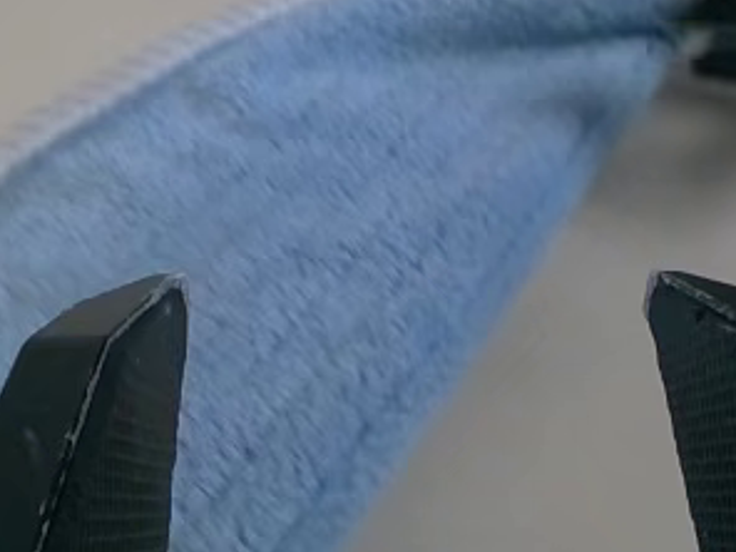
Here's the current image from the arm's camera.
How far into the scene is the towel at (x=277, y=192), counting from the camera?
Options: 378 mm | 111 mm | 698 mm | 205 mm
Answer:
205 mm
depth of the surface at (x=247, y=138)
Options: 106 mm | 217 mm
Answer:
217 mm
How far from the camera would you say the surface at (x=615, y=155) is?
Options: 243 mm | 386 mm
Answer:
243 mm
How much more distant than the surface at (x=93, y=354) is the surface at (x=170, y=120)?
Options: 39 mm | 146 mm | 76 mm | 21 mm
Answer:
146 mm
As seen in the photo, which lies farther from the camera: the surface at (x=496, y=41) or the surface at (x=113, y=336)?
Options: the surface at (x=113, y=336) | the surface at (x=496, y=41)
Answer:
the surface at (x=496, y=41)
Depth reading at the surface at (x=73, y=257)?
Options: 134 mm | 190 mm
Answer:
190 mm
